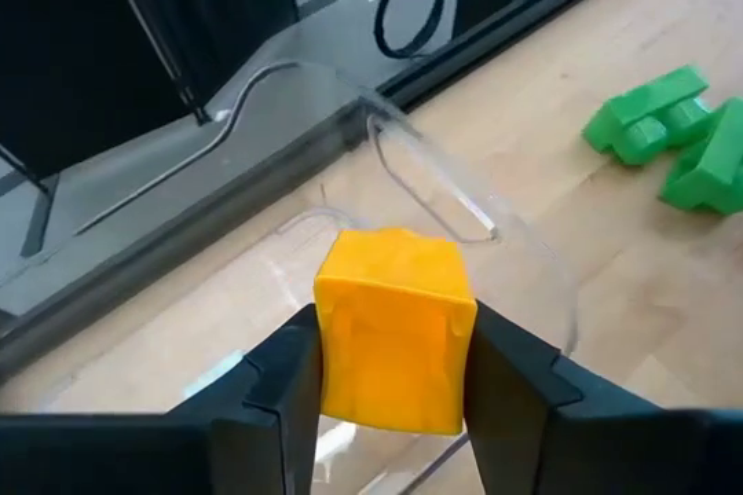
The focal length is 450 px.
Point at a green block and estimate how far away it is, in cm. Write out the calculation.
Pixel: (661, 105)
Edge pixels: (636, 89), (662, 148)
Apparent size = √((662 - 636)² + (148 - 89)²) = 64 px
Physical size ≈ 3.9 cm
Depth = focal length · physical size / apparent size = 450 · 3.9 / 64 = 27.4 cm
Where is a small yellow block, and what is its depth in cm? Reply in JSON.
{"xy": [395, 301], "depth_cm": 8.6}
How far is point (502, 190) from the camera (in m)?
0.285
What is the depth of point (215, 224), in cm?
28.0
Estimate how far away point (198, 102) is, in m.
1.415
